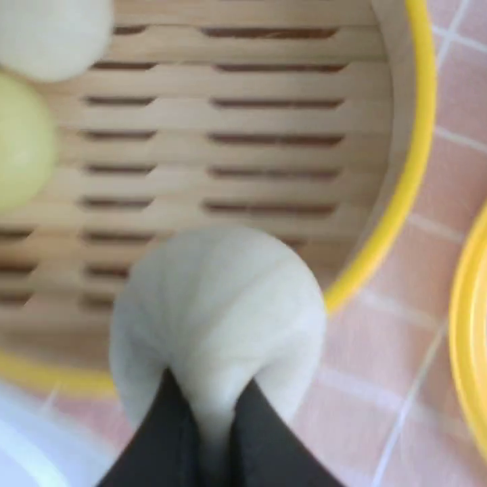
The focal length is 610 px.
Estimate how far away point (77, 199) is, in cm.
23.7
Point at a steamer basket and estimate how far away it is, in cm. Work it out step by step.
Position in the image: (246, 117)
Opposite edges: (103, 59), (103, 392)
Apparent span = 392 - 59 = 333 px
True span ≈ 12.7 cm
Depth = focal length * true span / apparent span = 610 * 12.7 / 333 = 23.3 cm
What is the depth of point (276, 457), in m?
0.082
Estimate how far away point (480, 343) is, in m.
0.244
